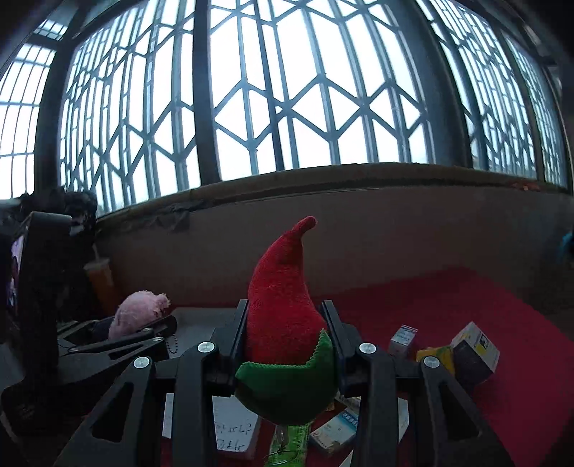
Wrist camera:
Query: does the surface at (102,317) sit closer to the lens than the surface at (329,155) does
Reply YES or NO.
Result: YES.
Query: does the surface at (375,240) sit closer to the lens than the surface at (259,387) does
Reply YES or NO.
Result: NO.
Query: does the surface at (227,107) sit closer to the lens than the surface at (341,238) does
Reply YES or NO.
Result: NO.
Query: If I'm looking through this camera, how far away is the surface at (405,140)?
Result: ~25.9 inches.
